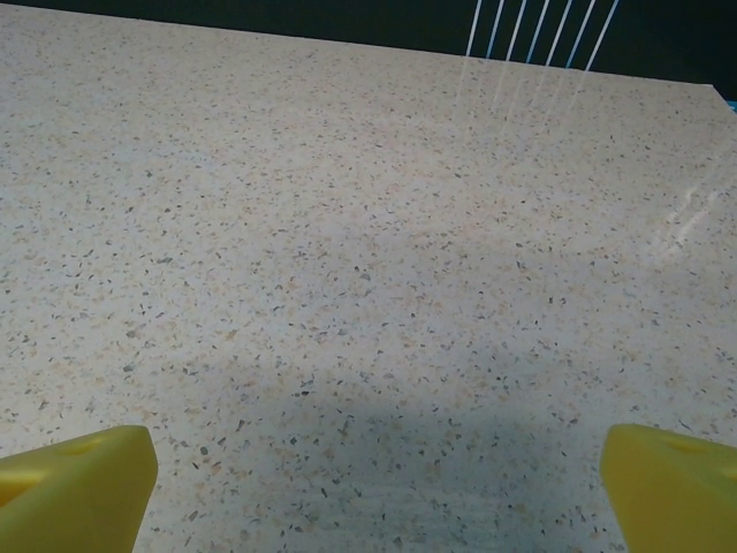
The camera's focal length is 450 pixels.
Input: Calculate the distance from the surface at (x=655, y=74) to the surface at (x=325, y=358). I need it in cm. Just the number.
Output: 42
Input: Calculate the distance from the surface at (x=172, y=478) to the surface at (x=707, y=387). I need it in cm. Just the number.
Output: 23
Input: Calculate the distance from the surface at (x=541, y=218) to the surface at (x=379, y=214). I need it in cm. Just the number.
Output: 10
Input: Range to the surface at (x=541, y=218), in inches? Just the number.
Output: 11
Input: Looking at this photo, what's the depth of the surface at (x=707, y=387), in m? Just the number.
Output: 0.20
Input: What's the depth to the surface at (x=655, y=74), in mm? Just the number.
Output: 410
